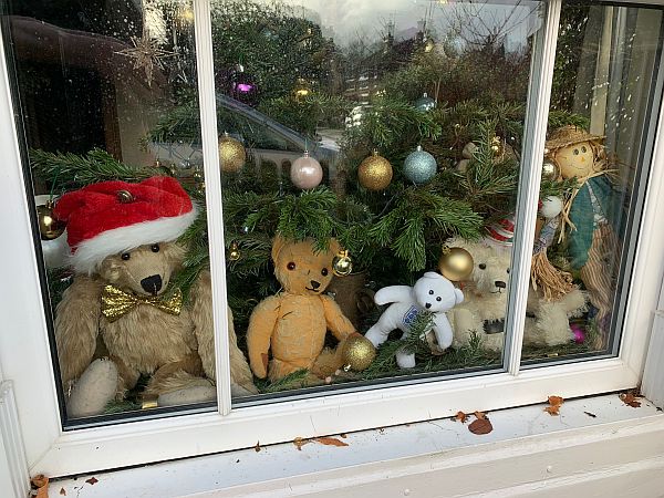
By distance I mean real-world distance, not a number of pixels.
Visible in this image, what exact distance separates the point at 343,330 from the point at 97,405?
0.45 meters

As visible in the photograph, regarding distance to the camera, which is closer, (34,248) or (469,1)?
(34,248)

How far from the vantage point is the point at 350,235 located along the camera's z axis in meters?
0.94

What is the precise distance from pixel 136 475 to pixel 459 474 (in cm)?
50

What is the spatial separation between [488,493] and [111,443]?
0.61 meters

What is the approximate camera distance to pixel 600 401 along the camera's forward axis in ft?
3.07

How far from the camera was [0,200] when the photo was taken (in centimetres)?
63

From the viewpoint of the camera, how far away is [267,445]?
2.65 ft

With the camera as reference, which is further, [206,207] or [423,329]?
[423,329]

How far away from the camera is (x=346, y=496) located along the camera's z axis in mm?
763

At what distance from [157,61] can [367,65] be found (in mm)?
373

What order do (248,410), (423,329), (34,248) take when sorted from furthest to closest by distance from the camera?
(423,329), (248,410), (34,248)

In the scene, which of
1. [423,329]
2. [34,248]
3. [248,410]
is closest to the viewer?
[34,248]

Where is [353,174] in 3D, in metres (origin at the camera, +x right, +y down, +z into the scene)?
(0.04, -0.14, 0.93)

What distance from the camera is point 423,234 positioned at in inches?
37.0

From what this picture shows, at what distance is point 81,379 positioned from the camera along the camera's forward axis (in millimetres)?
793

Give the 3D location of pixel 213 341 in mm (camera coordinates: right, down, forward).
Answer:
(-197, 153, 828)

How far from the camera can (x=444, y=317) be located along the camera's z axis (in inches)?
39.2

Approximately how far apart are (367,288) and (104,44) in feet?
2.05

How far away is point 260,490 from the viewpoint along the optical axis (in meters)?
0.73

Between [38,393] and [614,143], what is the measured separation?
3.48 ft

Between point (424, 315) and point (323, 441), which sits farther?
point (424, 315)

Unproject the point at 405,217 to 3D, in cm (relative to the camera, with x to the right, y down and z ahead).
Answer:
(14, -6, 93)
